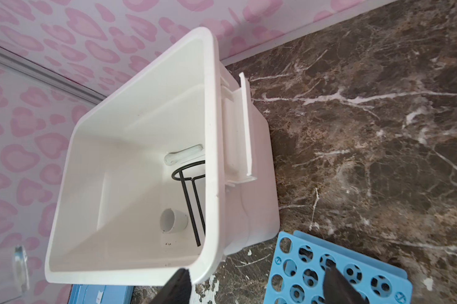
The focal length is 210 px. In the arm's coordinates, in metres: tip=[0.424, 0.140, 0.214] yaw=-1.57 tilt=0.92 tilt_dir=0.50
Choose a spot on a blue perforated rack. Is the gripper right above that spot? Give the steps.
Blue perforated rack: pixel (294, 298)
Going straight down, the gripper lands at: (327, 252)
Offset right in the image: about -0.041 m
Offset up in the image: about -0.045 m
Image right, in the arm's axes = (cos(yaw), sin(yaw)) = (cos(-1.57), sin(-1.57)) = (0.001, -1.000)
Image up, in the arm's axes = (-sin(yaw), cos(yaw)) = (1.000, 0.001)
Move = offset right * image right + offset up * image up = -0.041 * (0.001, -1.000) + (-0.045) * (1.000, 0.001) = (-0.045, 0.041) m
New position = tip + move = (0.424, 0.140) + (-0.045, 0.041) = (0.379, 0.181) m
Length of the move = sqrt((-0.045)^2 + 0.041^2) = 0.061 m
Lined up (within 0.02 m)? 0.061 >= 0.02, so no
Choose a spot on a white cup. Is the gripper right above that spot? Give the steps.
White cup: pixel (173, 218)
Going straight down, the gripper lands at: (327, 252)
Offset right in the image: about -0.271 m
Offset up in the image: about 0.041 m
Image right, in the arm's axes = (cos(yaw), sin(yaw)) = (cos(-1.57), sin(-1.57)) = (0.001, -1.000)
Image up, in the arm's axes = (-sin(yaw), cos(yaw)) = (1.000, 0.001)
Move = offset right * image right + offset up * image up = -0.271 * (0.001, -1.000) + 0.041 * (1.000, 0.001) = (0.041, 0.271) m
New position = tip + move = (0.424, 0.140) + (0.041, 0.271) = (0.465, 0.411) m
Length of the move = sqrt(0.041^2 + 0.271^2) = 0.274 m
Lined up (within 0.02 m)? 0.274 >= 0.02, so no
